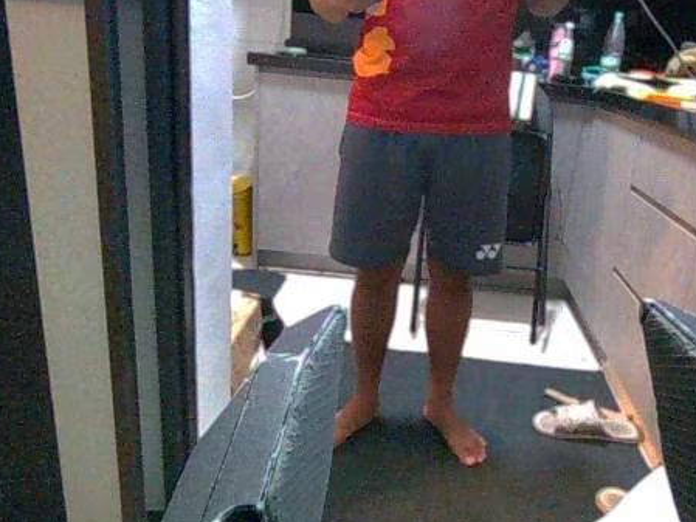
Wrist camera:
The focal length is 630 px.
the sandal near (x=588, y=420) depth (from camera): 146.8 cm.
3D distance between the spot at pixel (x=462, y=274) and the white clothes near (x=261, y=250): White clothes not found.
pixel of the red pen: Red pen not visible.
